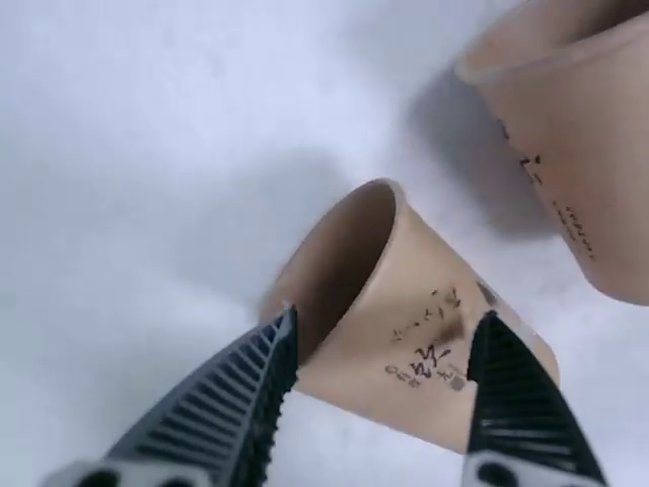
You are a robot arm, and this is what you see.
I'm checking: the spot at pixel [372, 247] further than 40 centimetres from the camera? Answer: No.
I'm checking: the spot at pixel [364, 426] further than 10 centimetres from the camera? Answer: Yes.
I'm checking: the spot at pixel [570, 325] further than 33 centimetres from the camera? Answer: No.
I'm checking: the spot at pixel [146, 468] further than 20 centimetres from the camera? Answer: No.
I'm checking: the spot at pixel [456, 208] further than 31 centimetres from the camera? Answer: No.
